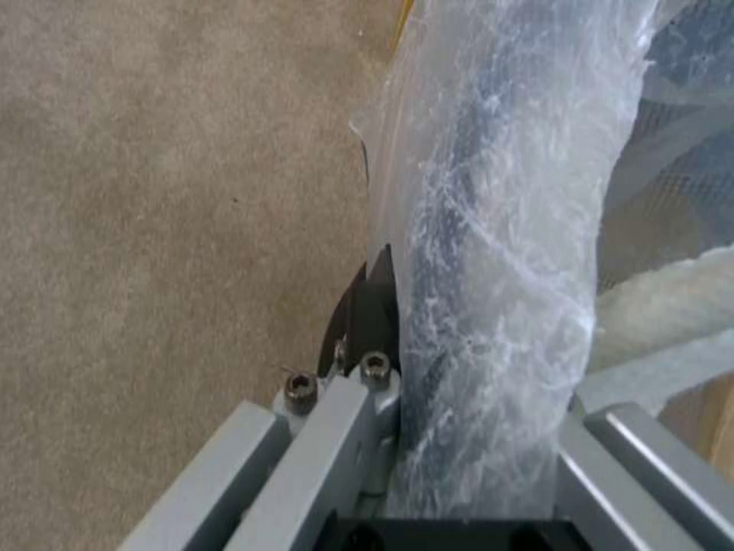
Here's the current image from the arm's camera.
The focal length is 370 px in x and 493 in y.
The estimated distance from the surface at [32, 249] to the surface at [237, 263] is 18.4 centimeters.
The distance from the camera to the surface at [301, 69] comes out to 52.6 centimeters.
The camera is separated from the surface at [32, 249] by 34.7 centimeters.
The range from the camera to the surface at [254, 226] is 41.6 centimeters.
